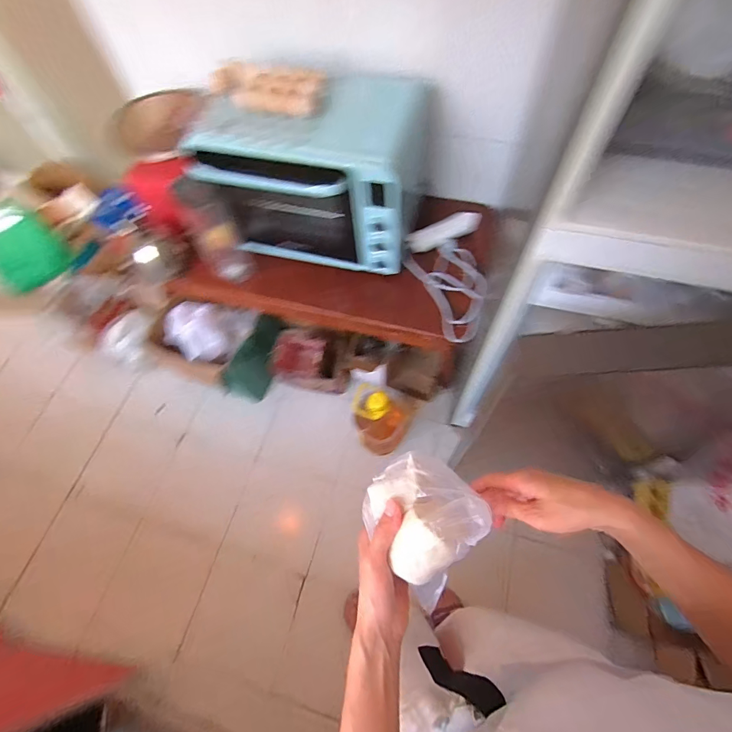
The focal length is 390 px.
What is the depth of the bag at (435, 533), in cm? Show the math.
Edges: (375, 476), (459, 561)
True size ≈ 10.9 cm
Size in pixels = sqrt((459 - 375)^2 + (561 - 476)^2) = 120 px
Distance = focal length * true size / size in pixels = 390 * 10.9 / 120 = 35.4 cm
